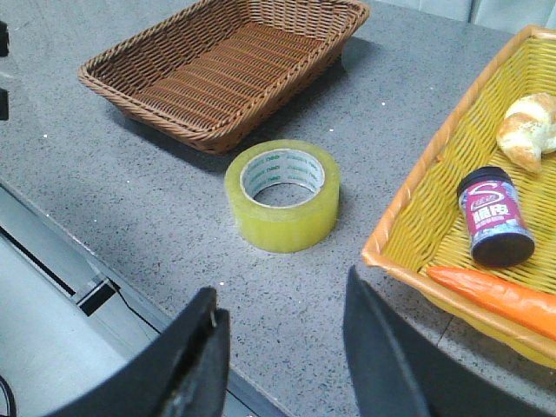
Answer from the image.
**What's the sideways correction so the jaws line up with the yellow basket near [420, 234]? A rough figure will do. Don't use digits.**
Right by one hundred nineteen millimetres

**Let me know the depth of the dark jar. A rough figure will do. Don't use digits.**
Three hundred forty-two millimetres

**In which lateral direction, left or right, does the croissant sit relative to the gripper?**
Right

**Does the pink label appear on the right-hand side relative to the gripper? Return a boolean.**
True

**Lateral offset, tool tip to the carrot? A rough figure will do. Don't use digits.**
Right by one hundred seventy-six millimetres

